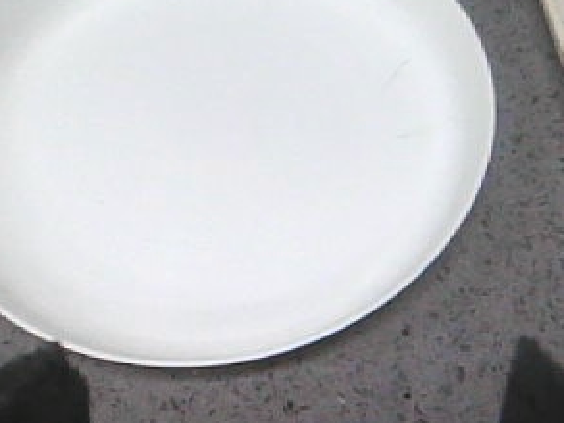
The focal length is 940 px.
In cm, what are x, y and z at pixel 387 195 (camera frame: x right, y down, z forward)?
(3.4, -0.5, 30.0)

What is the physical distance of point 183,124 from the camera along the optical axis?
1.054 ft

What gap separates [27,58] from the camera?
33.5 centimetres

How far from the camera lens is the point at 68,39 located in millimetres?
342

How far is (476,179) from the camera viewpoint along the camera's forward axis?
0.912 feet

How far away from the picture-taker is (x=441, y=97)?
0.312 metres

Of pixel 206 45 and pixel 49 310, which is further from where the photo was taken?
pixel 206 45

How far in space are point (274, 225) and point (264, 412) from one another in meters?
0.061

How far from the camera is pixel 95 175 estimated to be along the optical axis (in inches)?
12.30

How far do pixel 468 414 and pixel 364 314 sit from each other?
0.040 m

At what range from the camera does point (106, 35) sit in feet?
1.128

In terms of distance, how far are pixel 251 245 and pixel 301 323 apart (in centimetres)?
3.3

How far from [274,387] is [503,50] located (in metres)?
0.147

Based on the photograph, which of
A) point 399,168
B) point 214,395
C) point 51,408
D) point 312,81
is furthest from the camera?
point 312,81

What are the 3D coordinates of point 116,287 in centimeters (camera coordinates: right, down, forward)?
(-5.0, 2.3, 28.8)

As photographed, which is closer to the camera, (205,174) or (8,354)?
(8,354)

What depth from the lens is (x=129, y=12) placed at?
34.9cm

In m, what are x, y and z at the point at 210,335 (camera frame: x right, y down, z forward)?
(-0.021, 0.036, 0.275)

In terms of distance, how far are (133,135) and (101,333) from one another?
7.7 centimetres

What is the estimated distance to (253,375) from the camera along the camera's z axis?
0.893 feet

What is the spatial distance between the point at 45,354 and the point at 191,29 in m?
0.247

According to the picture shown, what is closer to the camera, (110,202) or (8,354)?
(8,354)

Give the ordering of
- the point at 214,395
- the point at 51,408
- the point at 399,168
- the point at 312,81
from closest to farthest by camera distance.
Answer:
the point at 51,408
the point at 214,395
the point at 399,168
the point at 312,81
